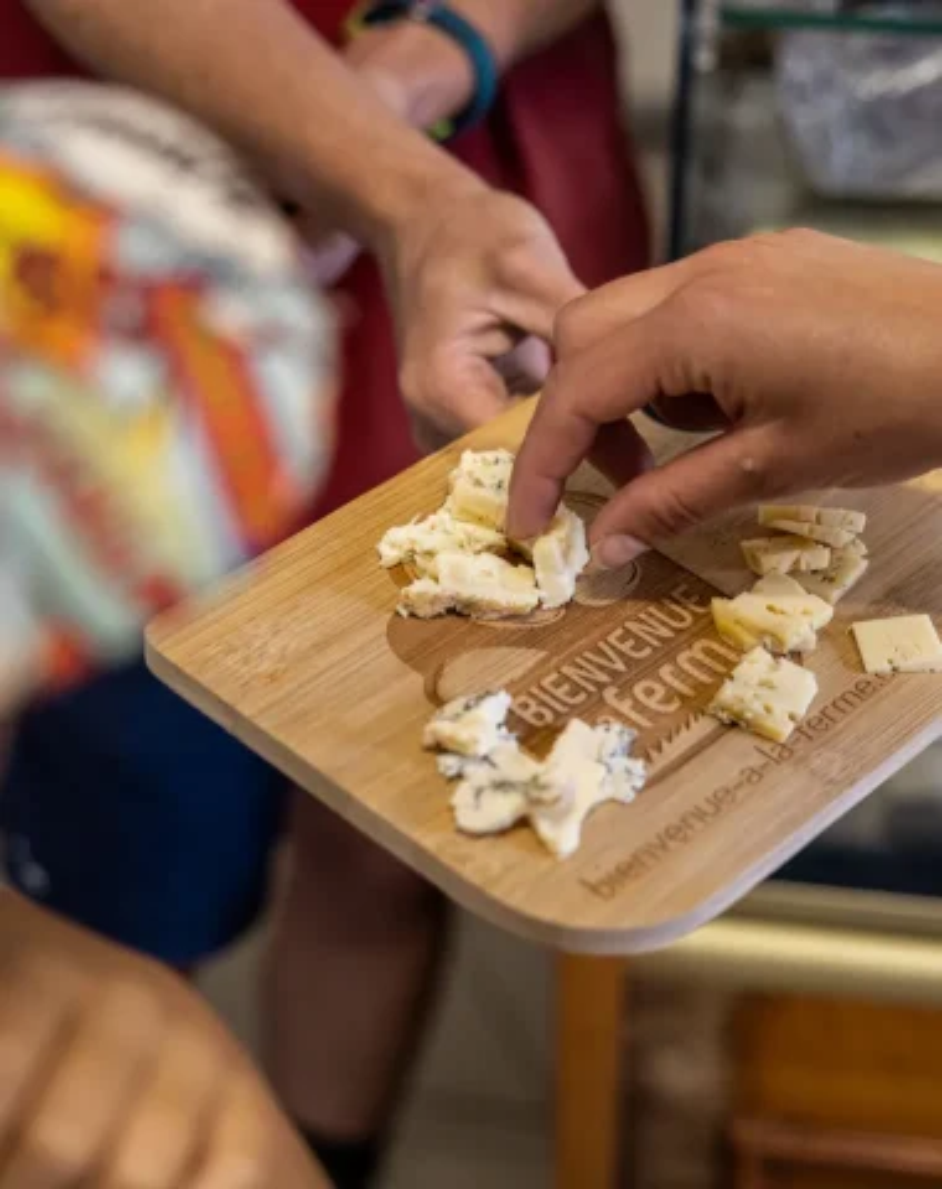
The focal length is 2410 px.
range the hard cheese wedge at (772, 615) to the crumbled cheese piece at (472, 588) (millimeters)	78
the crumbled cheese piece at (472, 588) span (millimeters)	35
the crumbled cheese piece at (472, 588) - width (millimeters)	16
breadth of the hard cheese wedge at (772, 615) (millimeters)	19
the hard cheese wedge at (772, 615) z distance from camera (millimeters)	620
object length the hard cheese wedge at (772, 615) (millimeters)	30
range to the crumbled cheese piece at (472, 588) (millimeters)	627
